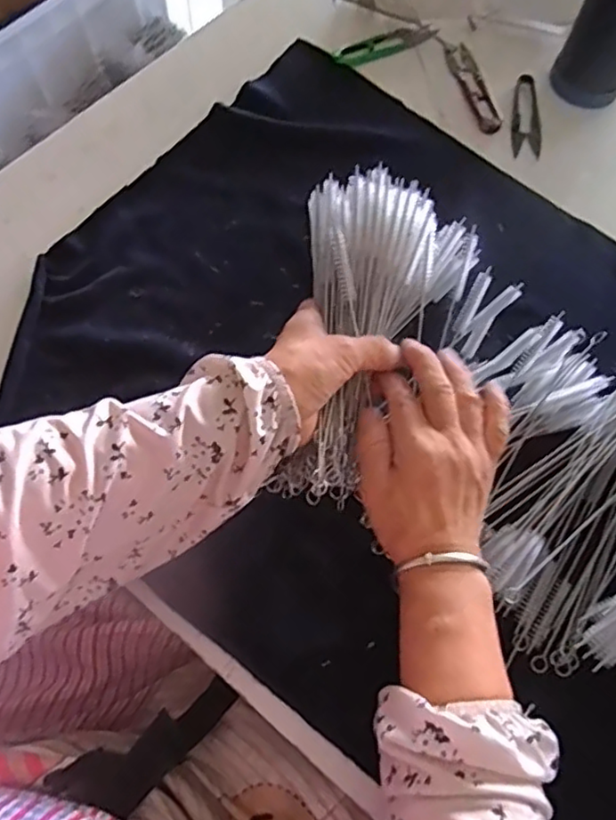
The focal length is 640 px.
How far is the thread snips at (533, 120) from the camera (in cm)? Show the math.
Endpoints: (518, 77), (518, 156)
Real size ≈ 7.4 cm
Size in pixels = 156 − 77 = 79 px
Distance from the camera = focal length × real size / size in pixels = 640 × 7.4 / 79 = 59.9 cm
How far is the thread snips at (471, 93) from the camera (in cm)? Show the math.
Endpoints: (448, 44), (495, 133)
Real size ≈ 9.9 cm
Size in pixels = √((495 − 448)² + (133 − 44)²) = 101 px
Distance from the camera = focal length × real size / size in pixels = 640 × 9.9 / 101 = 62.7 cm
